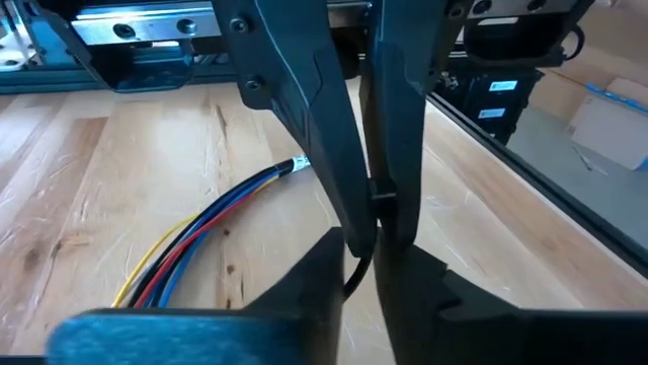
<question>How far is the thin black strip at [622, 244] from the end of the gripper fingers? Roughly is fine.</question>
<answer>roughly 20 cm</answer>
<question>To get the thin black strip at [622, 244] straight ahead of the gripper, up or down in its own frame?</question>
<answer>down</answer>
